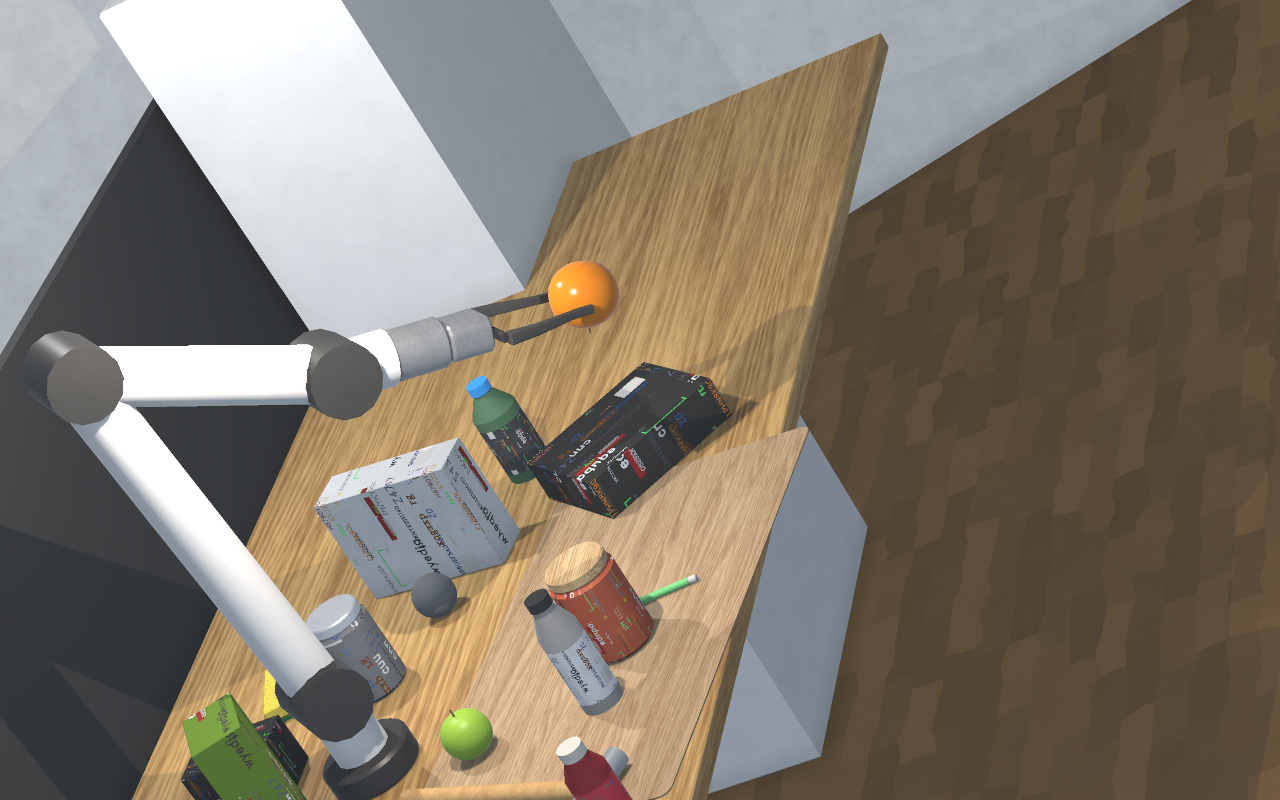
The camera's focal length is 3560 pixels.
- The bottle seen at 504,429 is how far from the camera (feet)? Number only.
= 15.0
- From this vantage point, how far off is the ball seen at 434,595 (feet)? Number only.
= 14.4
- Compare the depth of pixel 503,676 and pixel 613,327; which is closer to the camera?
= pixel 503,676
- Say the depth of the jar seen at 600,600. Measure in feet. Number only.
= 13.3
- How do pixel 1179,242 and pixel 208,783 compare, which is closer to the camera?
= pixel 208,783
